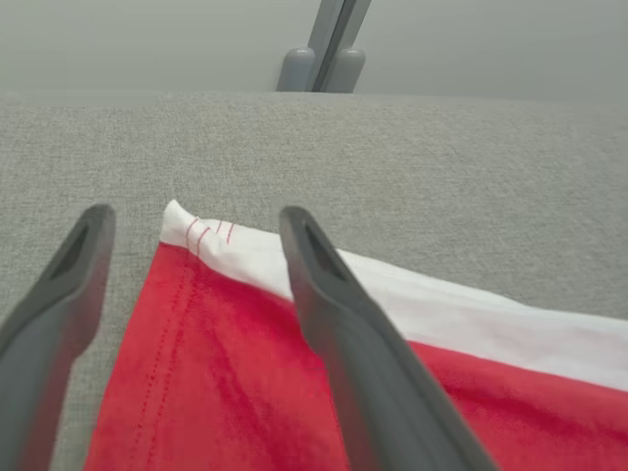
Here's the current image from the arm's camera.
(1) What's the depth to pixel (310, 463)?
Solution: about 14.2 centimeters
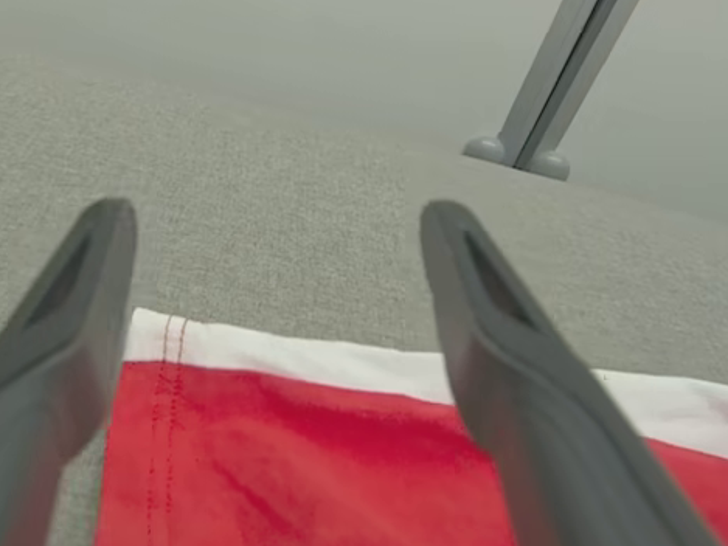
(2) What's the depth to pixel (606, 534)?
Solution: about 6.8 centimeters
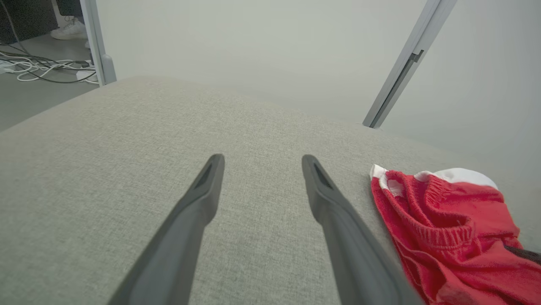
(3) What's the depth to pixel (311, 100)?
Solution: about 71.0 centimeters
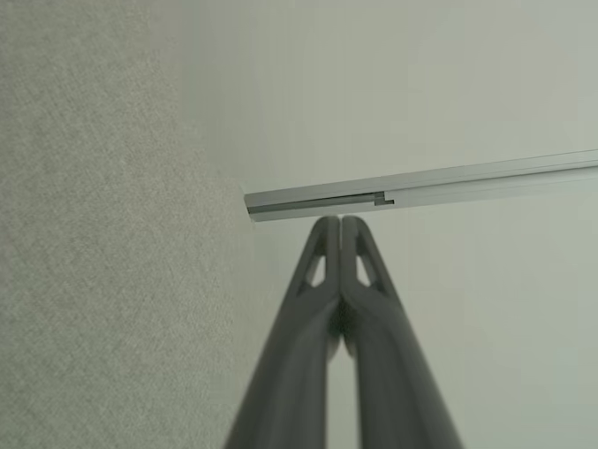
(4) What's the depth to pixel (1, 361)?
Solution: about 17.7 centimeters
